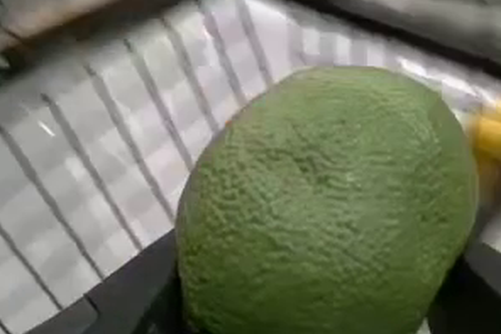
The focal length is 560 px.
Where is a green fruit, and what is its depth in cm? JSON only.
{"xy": [324, 217], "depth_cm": 8.5}
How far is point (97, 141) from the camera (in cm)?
49.0
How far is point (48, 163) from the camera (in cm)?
48.0
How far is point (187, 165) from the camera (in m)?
0.437
